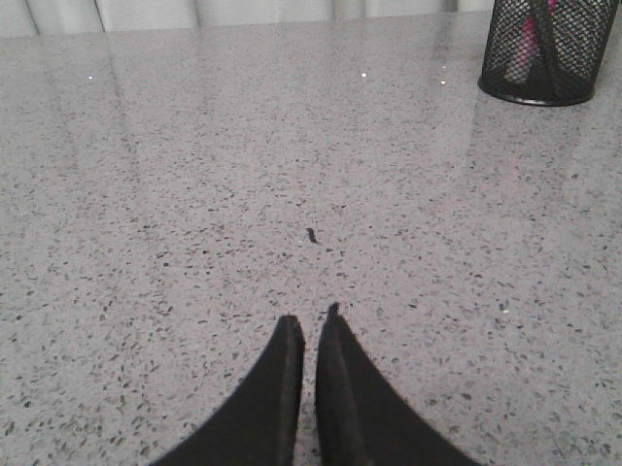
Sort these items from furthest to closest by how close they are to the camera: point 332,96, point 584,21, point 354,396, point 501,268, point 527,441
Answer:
point 332,96 > point 584,21 > point 501,268 > point 527,441 > point 354,396

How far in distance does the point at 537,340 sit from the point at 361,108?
0.731 ft

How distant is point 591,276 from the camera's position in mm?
196

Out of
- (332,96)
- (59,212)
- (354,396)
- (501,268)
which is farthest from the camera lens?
(332,96)

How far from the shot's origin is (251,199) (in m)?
0.25

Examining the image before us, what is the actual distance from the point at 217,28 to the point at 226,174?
349 mm

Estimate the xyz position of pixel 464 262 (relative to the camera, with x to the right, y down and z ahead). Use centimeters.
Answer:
(6.5, 2.1, 20.6)

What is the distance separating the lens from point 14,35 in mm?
560

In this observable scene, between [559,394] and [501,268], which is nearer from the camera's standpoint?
[559,394]

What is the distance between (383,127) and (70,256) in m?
0.20

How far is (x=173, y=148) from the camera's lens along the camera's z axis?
30.8cm

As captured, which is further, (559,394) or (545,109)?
(545,109)

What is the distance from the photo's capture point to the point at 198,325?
18.2cm

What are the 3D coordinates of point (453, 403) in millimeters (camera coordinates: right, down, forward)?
(45, 60, 152)

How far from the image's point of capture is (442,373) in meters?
0.16

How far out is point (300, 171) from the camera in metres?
0.28

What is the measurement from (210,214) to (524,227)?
5.98 inches

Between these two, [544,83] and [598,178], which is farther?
[544,83]

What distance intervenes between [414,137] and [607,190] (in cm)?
11.1

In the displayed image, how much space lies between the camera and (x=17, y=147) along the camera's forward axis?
319mm

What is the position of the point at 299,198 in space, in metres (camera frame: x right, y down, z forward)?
(-0.006, -0.008, 0.252)

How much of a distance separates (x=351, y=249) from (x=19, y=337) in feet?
0.44

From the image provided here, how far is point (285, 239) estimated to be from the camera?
22.4 cm
